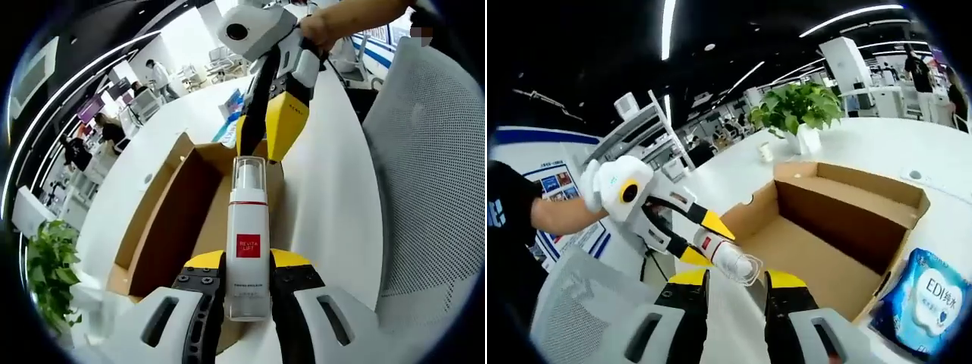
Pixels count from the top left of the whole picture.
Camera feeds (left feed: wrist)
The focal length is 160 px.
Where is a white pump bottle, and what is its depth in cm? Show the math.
Pixel: (248, 243)
Edges: (227, 239), (268, 239)
Size in pixels = 268 - 227 = 41 px
Physical size ≈ 2.6 cm
Distance = focal length * physical size / size in pixels = 160 * 2.6 / 41 = 10.1 cm
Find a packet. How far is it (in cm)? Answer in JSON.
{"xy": [229, 121], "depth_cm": 40.2}
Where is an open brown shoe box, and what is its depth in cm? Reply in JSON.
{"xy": [166, 220], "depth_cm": 22.4}
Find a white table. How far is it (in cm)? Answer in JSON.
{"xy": [333, 196], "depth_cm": 23.5}
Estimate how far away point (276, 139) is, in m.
0.105
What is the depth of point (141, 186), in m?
0.440
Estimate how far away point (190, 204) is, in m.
0.269
